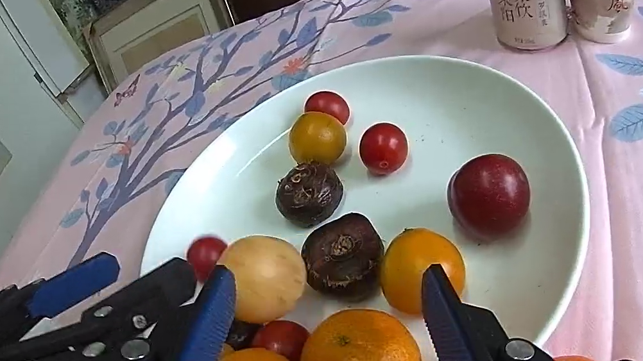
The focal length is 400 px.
What's the grasp width for the small red tomato at pixel (382, 145)? (in centimetres) Tell me briefly.

Maybe 2.9 centimeters.

i need the depth for the white plate
(in centimetres) Answer in a sentence.

The depth is 24.6 centimeters.

How far is the small red tomato at pixel (382, 145) from the white plate at pixel (457, 110)? (in centimetres) Tell me briefly.

Approximately 6.1 centimeters.

